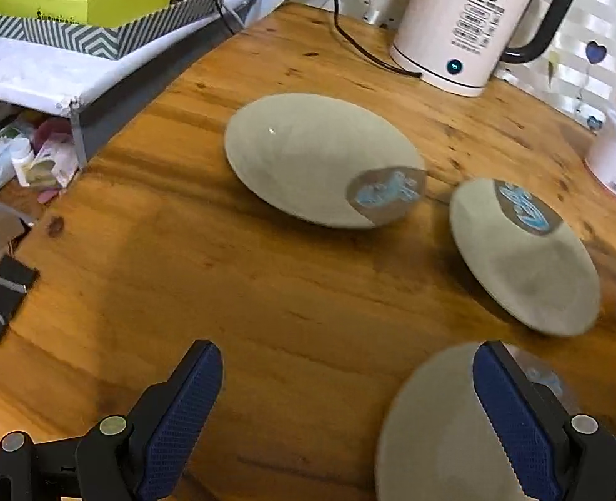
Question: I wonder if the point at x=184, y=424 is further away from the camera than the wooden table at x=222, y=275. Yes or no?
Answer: No

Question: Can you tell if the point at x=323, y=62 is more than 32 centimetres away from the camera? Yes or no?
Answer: Yes

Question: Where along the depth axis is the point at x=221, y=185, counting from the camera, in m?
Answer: 0.250

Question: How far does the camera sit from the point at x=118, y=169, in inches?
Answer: 9.4

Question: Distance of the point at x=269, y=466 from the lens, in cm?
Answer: 15.3

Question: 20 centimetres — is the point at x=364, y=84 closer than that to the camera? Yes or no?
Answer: No

